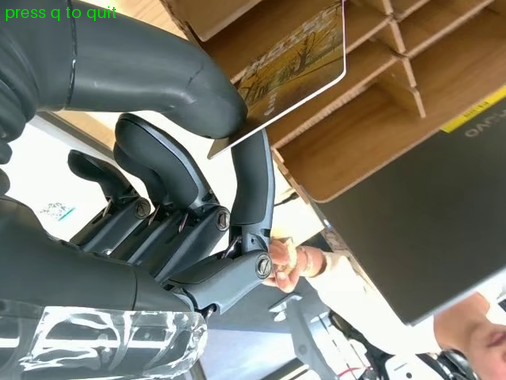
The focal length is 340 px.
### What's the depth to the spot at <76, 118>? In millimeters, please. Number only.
269

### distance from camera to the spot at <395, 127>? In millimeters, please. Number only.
258

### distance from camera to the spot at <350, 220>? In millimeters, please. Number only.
310

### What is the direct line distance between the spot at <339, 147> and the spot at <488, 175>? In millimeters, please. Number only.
127

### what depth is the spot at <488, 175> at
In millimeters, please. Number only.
282

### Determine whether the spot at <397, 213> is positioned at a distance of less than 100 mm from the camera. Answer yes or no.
no

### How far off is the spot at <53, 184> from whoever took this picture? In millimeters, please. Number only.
267

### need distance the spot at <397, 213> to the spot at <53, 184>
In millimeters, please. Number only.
285

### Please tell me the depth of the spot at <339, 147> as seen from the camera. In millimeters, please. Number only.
267

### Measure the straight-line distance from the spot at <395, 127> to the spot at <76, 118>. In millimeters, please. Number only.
248

